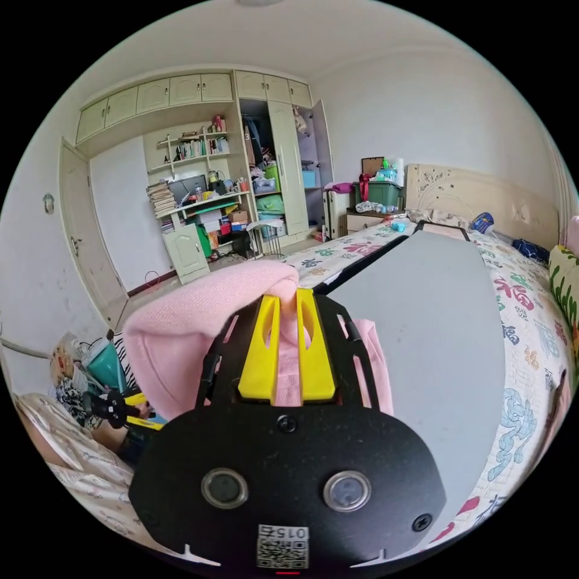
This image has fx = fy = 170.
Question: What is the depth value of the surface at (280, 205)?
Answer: It's 270 centimeters away.

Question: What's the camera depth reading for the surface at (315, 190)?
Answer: It's roughly 306 centimeters from the lens.

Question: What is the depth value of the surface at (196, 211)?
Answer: 211 centimeters or so.

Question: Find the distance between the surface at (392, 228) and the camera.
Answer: I'd say 123 centimeters.

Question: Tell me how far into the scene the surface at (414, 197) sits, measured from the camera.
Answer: Approximately 170 centimeters.

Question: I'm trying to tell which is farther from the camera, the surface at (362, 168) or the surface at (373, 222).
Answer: That's the surface at (362, 168).

